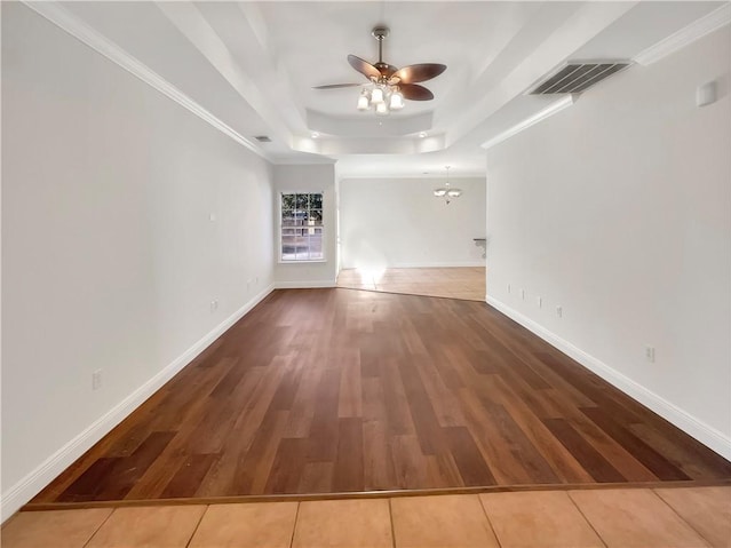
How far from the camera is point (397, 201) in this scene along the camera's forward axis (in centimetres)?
1173

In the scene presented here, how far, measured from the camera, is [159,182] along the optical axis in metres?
3.36

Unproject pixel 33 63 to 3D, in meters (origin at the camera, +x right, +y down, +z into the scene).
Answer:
(-1.64, -1.04, 2.01)

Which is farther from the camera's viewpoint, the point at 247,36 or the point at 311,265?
the point at 311,265

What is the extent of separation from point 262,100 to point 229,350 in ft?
9.21

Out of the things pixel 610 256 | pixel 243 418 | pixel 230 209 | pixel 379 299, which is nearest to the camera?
pixel 243 418

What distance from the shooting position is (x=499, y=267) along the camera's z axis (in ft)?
20.2

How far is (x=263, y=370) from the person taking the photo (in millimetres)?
3739

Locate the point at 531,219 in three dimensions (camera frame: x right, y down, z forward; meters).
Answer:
(2.00, -0.66, 4.90)

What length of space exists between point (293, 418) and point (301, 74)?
146 inches

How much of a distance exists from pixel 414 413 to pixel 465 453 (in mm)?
559

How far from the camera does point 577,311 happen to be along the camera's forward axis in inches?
153

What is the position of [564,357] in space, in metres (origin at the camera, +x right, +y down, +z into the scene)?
(1.95, 0.82, 3.99)

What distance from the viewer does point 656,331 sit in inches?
112

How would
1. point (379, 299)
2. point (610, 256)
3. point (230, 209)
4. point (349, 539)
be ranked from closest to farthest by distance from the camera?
1. point (349, 539)
2. point (610, 256)
3. point (230, 209)
4. point (379, 299)

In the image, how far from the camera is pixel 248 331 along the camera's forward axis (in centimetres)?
511

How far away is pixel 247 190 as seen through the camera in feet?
20.4

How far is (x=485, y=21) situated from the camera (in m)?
3.40

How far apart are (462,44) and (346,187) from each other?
7.93 meters

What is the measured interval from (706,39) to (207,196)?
4.33 metres

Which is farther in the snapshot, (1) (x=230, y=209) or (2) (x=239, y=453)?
(1) (x=230, y=209)

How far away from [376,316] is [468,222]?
23.1ft

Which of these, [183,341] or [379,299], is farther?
[379,299]
